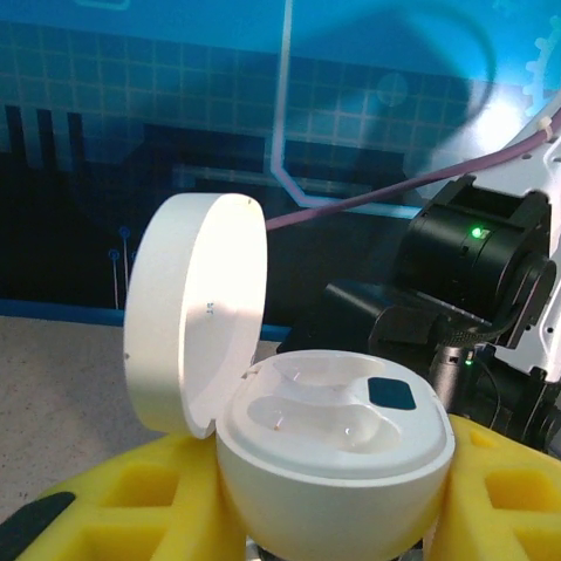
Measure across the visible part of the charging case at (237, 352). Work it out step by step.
Physical size ≈ 6.0 cm
Edges: (139, 248), (415, 540)
Size in pixels = √((415 - 139)² + (540 - 248)²) = 402 px
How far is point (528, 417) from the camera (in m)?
0.388
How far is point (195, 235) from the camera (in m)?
0.065
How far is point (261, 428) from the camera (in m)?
0.068
